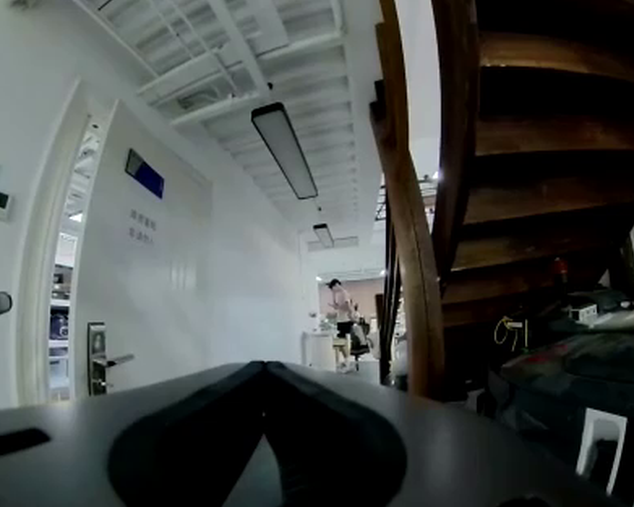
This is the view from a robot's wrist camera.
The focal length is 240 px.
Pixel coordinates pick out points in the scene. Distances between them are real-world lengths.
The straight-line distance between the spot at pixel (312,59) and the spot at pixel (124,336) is 171 cm.
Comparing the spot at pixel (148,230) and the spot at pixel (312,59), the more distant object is the spot at pixel (312,59).
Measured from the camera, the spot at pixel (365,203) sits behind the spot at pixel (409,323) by 192 cm.
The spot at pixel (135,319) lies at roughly 76 cm from the camera.
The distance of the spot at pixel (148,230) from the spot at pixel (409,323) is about 126 cm.
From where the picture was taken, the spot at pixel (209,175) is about 164 cm away.
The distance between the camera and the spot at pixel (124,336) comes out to 69 cm.
